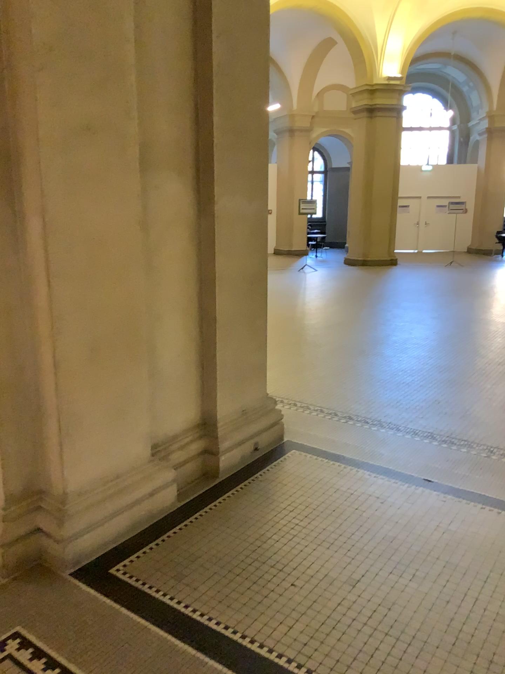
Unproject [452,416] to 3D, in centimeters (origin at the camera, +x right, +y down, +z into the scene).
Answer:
(154, 66, 427)

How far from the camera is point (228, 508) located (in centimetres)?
298

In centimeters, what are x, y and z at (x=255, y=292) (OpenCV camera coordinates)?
(2, -24, 357)

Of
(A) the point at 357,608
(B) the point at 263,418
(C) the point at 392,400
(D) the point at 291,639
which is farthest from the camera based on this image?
(C) the point at 392,400

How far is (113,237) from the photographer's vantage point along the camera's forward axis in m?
2.58

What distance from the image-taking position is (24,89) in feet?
7.15

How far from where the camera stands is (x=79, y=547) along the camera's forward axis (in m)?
2.53

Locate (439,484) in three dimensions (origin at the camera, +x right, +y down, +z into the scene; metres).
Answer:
(1.08, 0.89, 3.22)

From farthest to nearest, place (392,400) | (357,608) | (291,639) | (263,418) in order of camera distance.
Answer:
(392,400) > (263,418) > (357,608) > (291,639)

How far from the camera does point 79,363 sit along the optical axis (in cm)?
250

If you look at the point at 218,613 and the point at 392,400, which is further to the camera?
the point at 392,400

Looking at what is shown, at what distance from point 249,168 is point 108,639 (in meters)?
2.53

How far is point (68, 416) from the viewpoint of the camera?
8.18 ft

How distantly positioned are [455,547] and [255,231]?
2054 mm

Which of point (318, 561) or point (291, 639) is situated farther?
point (318, 561)

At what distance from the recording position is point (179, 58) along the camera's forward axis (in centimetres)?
287

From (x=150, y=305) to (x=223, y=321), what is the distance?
1.94ft

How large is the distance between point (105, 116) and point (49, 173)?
402 mm

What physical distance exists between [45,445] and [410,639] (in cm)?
170

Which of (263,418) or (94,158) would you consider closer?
(94,158)

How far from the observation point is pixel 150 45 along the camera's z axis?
2.63 m

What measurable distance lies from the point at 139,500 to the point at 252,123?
2210 millimetres

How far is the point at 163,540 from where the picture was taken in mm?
2697
